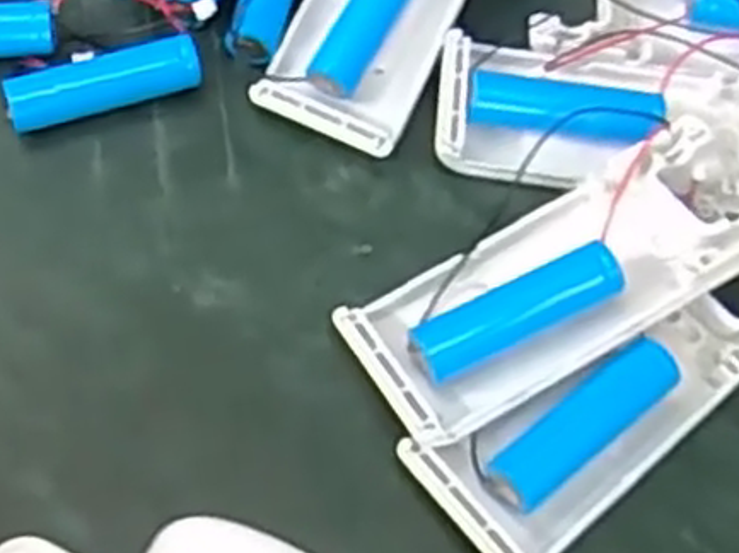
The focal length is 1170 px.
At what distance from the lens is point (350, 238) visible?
0.30 m

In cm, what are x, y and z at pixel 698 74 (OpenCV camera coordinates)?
(8.9, -5.5, 32.4)

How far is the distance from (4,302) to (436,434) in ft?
0.35

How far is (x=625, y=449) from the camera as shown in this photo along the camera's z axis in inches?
11.11

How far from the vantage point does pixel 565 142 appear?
0.31m

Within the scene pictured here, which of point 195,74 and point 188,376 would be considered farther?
point 195,74

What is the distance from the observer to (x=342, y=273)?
0.29 m

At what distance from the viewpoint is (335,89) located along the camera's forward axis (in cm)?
30.3

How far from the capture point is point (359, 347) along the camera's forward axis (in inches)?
10.86

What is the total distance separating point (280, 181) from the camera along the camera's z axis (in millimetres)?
302

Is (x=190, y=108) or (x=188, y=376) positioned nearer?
(x=188, y=376)

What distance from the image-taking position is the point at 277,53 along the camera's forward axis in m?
0.31

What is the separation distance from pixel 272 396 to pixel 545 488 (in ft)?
0.21

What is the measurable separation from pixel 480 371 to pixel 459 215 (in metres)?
0.05

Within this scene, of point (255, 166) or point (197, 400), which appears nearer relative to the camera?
point (197, 400)

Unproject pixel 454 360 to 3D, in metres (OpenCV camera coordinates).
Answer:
(0.019, 0.019, 0.272)

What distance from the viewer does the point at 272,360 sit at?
28.1cm

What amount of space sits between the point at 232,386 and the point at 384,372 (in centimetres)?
3.6

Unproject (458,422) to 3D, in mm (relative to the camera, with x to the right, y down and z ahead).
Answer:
(20, 32, 269)

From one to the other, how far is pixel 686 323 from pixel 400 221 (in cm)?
7.5

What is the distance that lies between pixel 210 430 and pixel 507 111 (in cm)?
11.2
